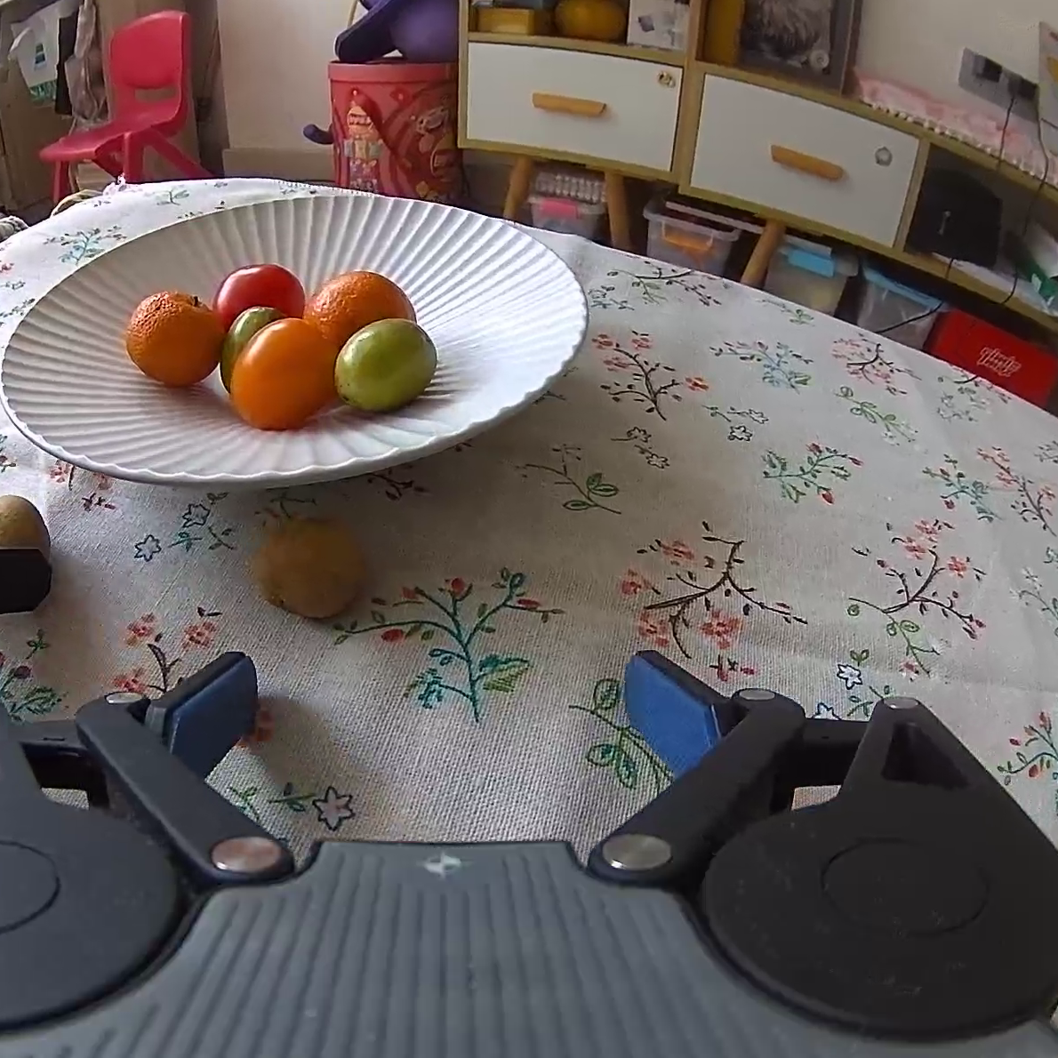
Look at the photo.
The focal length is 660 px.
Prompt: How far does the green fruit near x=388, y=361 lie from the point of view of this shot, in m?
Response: approx. 0.190 metres

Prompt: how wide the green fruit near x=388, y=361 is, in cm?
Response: approx. 3.0 centimetres

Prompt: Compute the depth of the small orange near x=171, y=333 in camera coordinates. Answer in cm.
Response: approx. 20.7 centimetres

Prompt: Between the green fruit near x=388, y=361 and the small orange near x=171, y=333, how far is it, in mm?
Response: approx. 80 millimetres

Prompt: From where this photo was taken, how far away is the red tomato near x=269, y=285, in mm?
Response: approx. 239 millimetres

